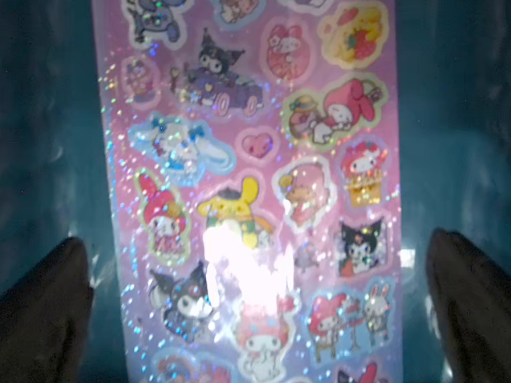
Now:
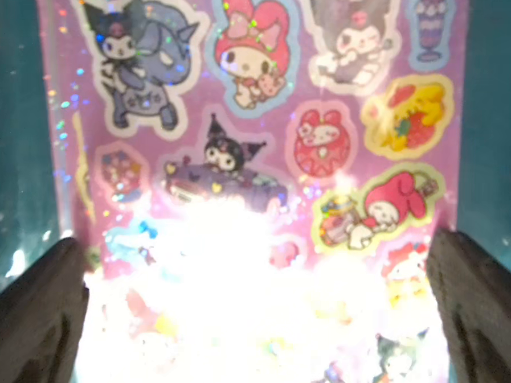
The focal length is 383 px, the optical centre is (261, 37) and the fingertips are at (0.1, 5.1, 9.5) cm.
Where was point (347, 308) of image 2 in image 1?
[314, 195]
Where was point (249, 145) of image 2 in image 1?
[232, 52]
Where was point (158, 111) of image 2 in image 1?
[165, 27]
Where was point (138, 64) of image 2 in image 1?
out of view
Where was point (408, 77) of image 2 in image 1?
[352, 1]
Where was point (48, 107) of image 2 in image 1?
[94, 30]
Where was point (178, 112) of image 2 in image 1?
[179, 28]
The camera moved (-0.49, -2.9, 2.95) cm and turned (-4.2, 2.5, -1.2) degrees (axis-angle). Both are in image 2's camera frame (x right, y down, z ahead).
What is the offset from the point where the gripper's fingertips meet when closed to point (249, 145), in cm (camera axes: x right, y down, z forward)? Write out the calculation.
Same point in image 1: (232, 52)
Lens distortion: small
Without the rotation = (232, 52) rotated by (4.2, -2.5, 1.2) degrees = (215, 23)
Disparity in y = 23 − 145 = -122 px
Pixels from centre = 23 − 37 = -14 px
Depth = (focal length × move down − pixels from centre × move ahead) / disparity = (383 × (-2.9) − (-14) × 2.95) / (-122) = (-1110.7 − (-41.3)) / (-122) = -1069.4 / (-122) = 8.8 cm
Right of the camera ≈ -0.3 cm
Down from the camera ≈ 2.3 cm
Offset = (right, down, depth) − fingertips = (-0.3, 2.3, 8.8) − (0.1, 5.1, 9.5) = (-0.4, -2.8, -0.7) cm
Would the fingertips close on that exact spot? no
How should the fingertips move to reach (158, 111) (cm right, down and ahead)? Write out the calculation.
Same point in image 1: (165, 27)
Lens distortion: small
Without the rotation = (165, 27) rotated by (4.2, -2.5, 1.2) degrees = (147, -4)
Disparity in y = -4 − 111 = -115 px
Pixels from centre = -4 − 37 = -41 px
Depth = (focal length × move down − pixels from centre × move ahead) / disparity = (383 × (-2.9) − (-41) × 2.95) / (-115) = (-1110.7 − (-120.95)) / (-115) = -989.75 / (-115) = 8.6 cm
Right of the camera = (x − centre x) × depth / focal length = (158 − 261) × 8.6 / 383 = -2.3 cm
Down from the camera = (y − centre y) × depth / focal length = (111 − 37) × 8.6 / 383 = 1.7 cm
Offset = (right, down, depth) − fingertips = (-2.3, 1.7, 8.6) − (0.1, 5.1, 9.5) = (-2.4, -3.4, -0.9) cm
Would the fingertips close on that exact spot? no
